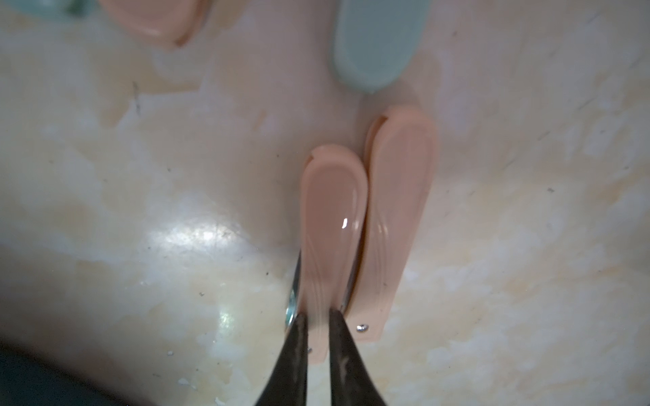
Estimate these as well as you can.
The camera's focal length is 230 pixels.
How far does the camera sit from pixel column 152, row 184? 7 cm
distance camera pixel column 54, row 356 10 cm
Estimate the camera's range to pixel column 453, row 209. 9 cm
How far back from the lens is pixel column 233, row 371? 12 cm
Are the camera and pixel column 350, row 341 separated by more than 10 cm? no
In this picture, how far from the camera is pixel column 304, row 389? 8 cm
